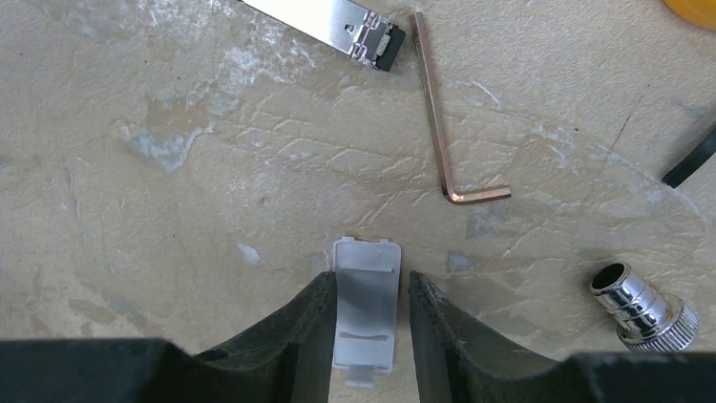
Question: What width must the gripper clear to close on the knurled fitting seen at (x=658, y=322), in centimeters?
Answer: 2.0

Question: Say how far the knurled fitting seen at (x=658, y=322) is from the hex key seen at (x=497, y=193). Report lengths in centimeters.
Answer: 6.5

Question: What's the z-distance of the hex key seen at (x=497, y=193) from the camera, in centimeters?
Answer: 13.5

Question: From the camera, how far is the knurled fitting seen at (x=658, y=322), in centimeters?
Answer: 13.1

